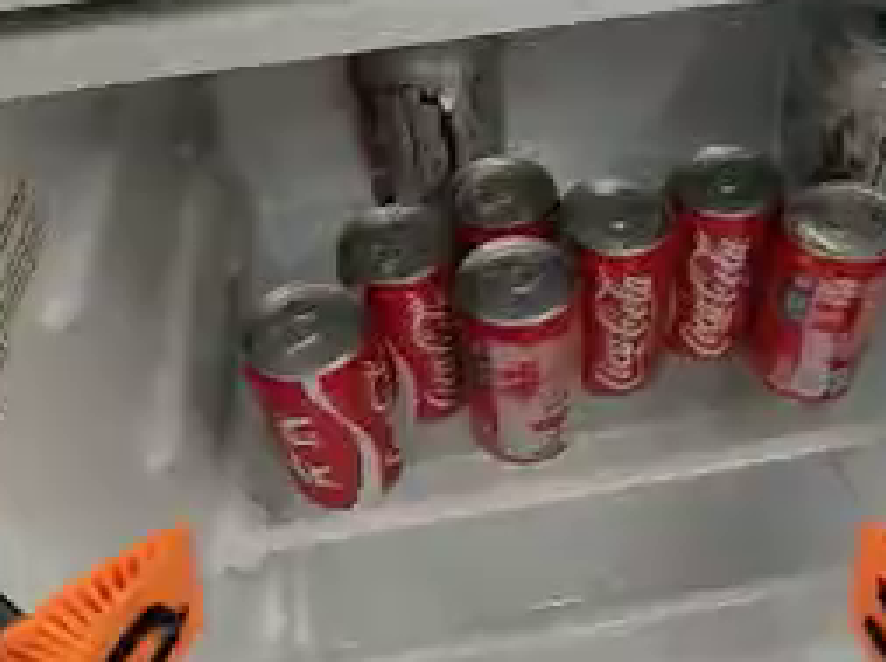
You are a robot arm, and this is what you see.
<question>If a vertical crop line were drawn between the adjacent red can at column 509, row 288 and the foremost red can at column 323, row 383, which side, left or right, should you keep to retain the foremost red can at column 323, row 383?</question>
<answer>left</answer>
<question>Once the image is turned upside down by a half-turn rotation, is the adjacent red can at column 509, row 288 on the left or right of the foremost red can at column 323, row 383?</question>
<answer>left</answer>
